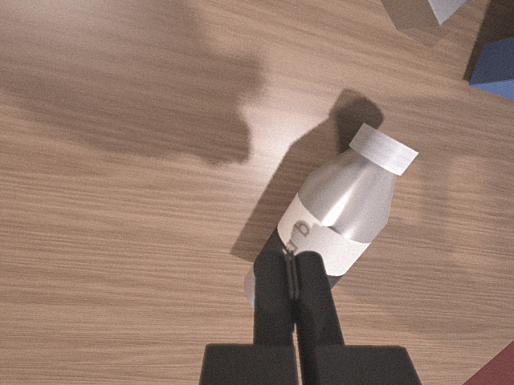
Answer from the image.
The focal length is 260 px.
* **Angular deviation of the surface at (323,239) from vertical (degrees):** 60
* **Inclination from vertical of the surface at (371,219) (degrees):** 66
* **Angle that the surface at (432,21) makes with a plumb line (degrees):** 0
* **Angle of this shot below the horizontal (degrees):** 60
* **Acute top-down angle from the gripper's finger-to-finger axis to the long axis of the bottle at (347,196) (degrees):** 63
